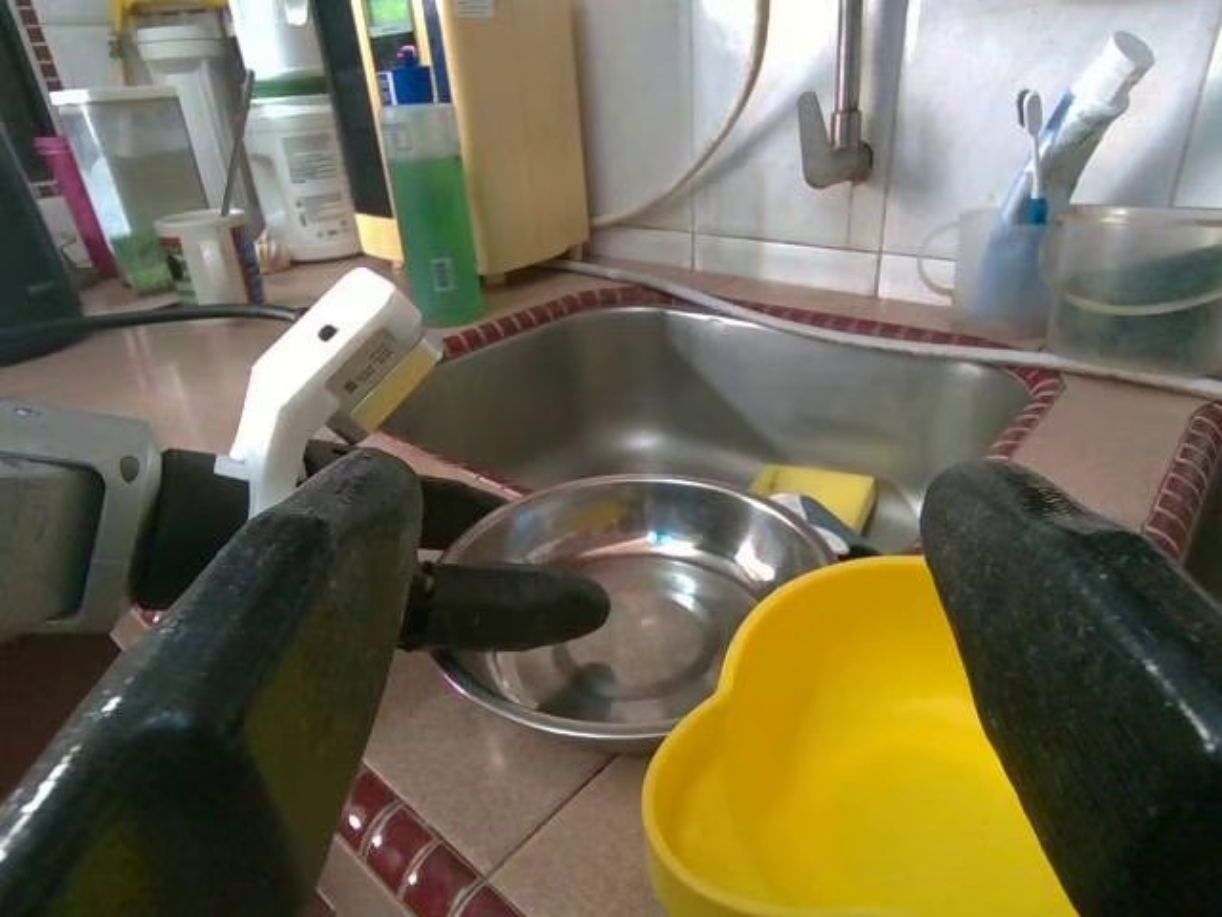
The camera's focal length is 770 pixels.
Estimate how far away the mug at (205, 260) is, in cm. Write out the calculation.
True span: about 7.3 cm
Opposite edges: (171, 269), (252, 250)
Apparent span = sqrt((252 - 171)^2 + (269 - 250)^2) = 83 px
Depth = focal length * true span / apparent span = 770 * 7.3 / 83 = 67.7 cm
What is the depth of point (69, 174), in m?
0.843
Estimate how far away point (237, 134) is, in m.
0.721
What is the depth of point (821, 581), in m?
0.203
